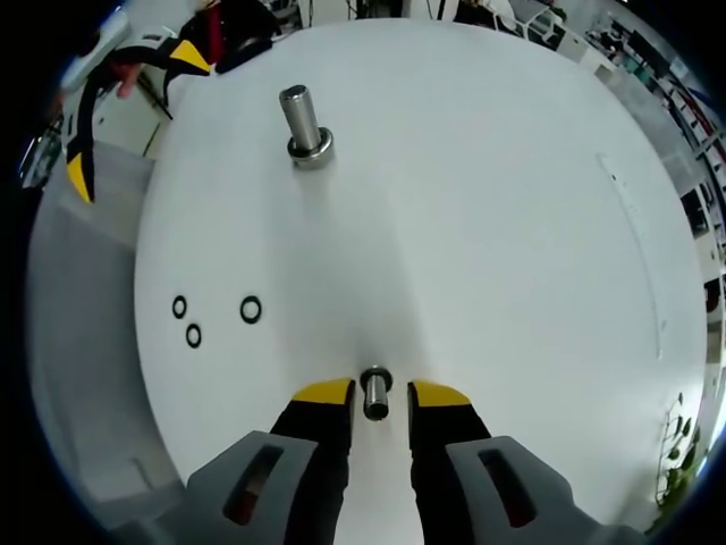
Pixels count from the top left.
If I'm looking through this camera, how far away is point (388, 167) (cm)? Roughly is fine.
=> 17 centimetres
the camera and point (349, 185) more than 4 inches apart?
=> yep
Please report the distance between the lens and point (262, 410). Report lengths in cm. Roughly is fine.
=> 13 centimetres
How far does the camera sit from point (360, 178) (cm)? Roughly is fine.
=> 17 centimetres
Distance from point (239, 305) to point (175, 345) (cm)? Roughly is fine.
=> 8 centimetres
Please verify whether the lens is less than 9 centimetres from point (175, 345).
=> nope
